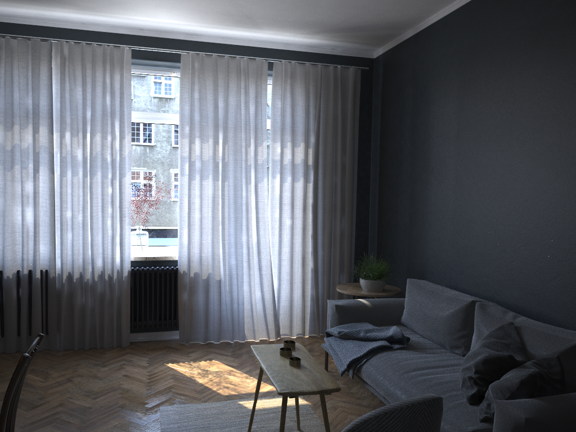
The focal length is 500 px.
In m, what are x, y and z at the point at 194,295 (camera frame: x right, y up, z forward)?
(-0.91, -0.70, 4.86)

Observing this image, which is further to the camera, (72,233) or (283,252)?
(283,252)

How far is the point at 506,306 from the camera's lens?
3.37 metres

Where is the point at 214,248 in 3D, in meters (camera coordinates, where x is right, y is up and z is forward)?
(-0.71, -0.24, 4.83)

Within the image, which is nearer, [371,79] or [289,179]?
[289,179]

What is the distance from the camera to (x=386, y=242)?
5106mm

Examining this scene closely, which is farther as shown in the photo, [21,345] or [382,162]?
[382,162]

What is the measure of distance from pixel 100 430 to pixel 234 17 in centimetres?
341

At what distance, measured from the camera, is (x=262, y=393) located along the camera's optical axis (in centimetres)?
366

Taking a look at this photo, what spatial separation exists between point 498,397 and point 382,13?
3.21 metres

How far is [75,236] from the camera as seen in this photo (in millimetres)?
4499

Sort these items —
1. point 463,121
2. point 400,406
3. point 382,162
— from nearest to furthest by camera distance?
1. point 400,406
2. point 463,121
3. point 382,162

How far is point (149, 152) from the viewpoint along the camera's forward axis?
198 inches

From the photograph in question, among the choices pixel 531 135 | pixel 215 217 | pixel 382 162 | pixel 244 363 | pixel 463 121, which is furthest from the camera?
pixel 382 162

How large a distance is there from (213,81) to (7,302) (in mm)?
2735

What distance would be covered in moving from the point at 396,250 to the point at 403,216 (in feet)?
1.15

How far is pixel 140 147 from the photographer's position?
501 centimetres

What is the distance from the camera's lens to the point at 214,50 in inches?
194

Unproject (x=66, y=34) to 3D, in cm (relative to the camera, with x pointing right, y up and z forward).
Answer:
(-203, 174, 457)

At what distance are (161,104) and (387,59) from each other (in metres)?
2.34

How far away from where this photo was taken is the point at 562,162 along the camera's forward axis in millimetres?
2917

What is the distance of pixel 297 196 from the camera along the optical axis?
5027 mm

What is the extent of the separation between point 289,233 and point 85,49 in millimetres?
2540
